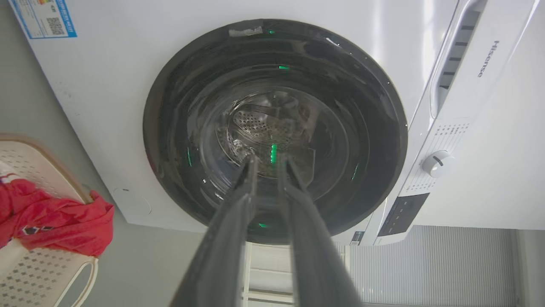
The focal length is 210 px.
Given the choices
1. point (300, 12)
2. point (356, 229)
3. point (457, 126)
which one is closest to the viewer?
point (300, 12)

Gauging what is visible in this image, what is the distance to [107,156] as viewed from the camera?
0.498 meters

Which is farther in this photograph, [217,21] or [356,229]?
[356,229]

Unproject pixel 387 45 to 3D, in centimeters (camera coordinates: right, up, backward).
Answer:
(17.3, 15.2, -30.7)

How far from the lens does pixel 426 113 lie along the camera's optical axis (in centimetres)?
38.3

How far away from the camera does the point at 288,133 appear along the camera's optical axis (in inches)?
17.71

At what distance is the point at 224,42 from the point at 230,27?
2.3 cm

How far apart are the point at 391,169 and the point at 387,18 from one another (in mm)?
255

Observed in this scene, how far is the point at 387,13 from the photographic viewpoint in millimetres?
288

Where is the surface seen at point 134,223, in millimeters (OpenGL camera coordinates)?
(-419, -232, -627)

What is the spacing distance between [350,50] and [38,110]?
60.7cm

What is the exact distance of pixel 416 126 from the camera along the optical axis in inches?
15.64

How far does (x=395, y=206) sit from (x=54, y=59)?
0.815 m

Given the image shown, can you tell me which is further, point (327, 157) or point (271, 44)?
point (327, 157)

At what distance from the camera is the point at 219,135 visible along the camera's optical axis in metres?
0.452

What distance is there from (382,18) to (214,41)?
24.5 cm

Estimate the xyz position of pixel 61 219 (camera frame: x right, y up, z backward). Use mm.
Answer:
(-387, -133, -365)

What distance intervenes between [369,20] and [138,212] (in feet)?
2.330

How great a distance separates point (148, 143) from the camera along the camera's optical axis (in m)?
0.406

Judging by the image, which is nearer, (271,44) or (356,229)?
(271,44)

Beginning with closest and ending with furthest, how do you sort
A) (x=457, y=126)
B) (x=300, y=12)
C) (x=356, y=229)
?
(x=300, y=12) < (x=457, y=126) < (x=356, y=229)

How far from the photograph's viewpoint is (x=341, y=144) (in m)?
0.410

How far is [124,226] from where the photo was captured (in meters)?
0.644
